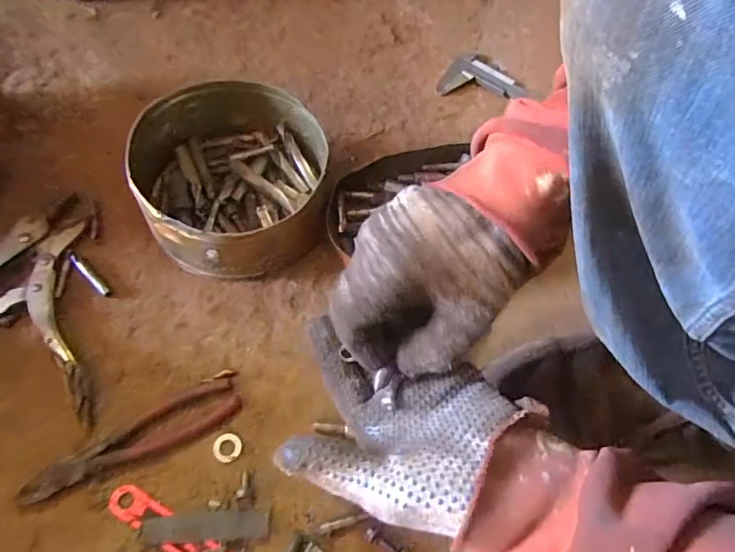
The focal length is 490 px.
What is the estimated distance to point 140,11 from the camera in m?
0.656

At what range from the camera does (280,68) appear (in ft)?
2.050

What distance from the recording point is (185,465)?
1.324 feet

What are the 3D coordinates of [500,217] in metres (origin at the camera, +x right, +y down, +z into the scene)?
(0.076, -0.033, 0.278)

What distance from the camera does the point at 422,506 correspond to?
25.1 centimetres

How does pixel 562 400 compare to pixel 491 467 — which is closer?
pixel 491 467

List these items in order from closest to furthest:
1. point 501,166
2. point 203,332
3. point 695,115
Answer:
point 695,115
point 501,166
point 203,332

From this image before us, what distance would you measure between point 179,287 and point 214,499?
0.664 feet

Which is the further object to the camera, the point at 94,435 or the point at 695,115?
the point at 94,435

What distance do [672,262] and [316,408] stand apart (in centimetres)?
31.8

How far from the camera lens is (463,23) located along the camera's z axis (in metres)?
0.719

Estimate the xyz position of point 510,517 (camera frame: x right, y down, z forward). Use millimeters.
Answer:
(73, 123, 247)

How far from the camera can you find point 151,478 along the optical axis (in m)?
0.394

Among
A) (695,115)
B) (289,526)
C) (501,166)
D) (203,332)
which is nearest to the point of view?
(695,115)

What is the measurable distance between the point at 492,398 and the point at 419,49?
1.823 feet

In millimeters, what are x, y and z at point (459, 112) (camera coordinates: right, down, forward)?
(123, -219, 651)

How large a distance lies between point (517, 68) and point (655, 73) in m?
0.586

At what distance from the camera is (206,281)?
1.594 feet

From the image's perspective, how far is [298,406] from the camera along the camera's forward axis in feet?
1.455

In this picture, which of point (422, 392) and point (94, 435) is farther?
point (94, 435)

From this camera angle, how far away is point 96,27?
63.3 centimetres

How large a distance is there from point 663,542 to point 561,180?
18.7 cm

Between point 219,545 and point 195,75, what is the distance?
0.544 meters
